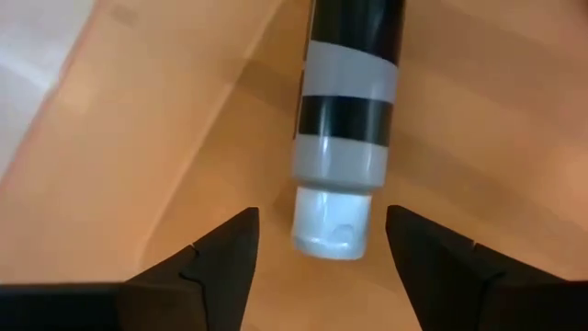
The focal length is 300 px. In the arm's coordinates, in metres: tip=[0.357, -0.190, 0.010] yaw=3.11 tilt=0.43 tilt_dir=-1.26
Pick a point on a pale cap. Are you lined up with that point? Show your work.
Pale cap: at (332, 223)
Going straight down, the gripper lands at: (329, 216)
Offset right in the picture ≈ 0.002 m
Offset up in the picture ≈ -0.001 m
Picture right, in the arm's axes = (cos(yaw), sin(yaw)) = (cos(3.11), sin(3.11)) = (-1.000, 0.032)
Picture up, in the arm's axes = (-sin(yaw), cos(yaw)) = (-0.032, -1.000)
Move = offset right × picture right + offset up × picture up = 0.002 × (-1.000, 0.032) + (-0.001) × (-0.032, -1.000) = (-0.002, 0.001) m
Goal = tip + move = (0.357, -0.190) + (-0.002, 0.001) = (0.355, -0.189) m
Distance to move = √((-0.002)² + 0.001²) = 0.002 m
Lined up (within 0.02 m)? 0.002 < 0.02, so yes
